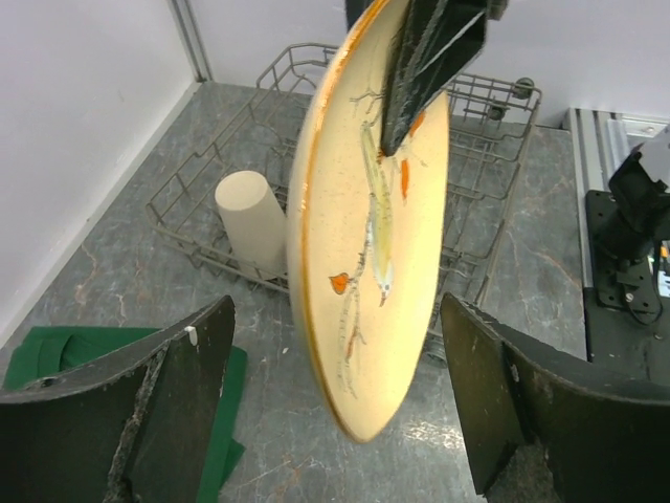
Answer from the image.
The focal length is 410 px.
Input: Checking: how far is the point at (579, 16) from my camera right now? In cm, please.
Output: about 62.3 cm
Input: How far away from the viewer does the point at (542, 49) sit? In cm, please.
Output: about 67.5 cm
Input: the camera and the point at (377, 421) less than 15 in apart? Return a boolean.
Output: true
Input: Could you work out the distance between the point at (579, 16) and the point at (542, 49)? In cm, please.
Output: about 6.6 cm
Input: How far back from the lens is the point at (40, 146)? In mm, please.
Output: about 547 mm
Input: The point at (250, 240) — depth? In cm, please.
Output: about 48.6 cm
